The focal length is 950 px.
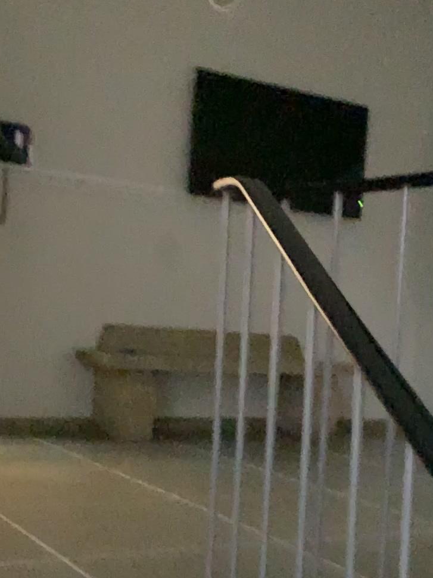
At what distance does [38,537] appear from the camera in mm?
2667

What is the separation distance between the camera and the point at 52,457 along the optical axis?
4160mm

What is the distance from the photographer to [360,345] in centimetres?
110

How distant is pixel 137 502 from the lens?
330cm

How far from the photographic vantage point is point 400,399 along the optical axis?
3.43ft
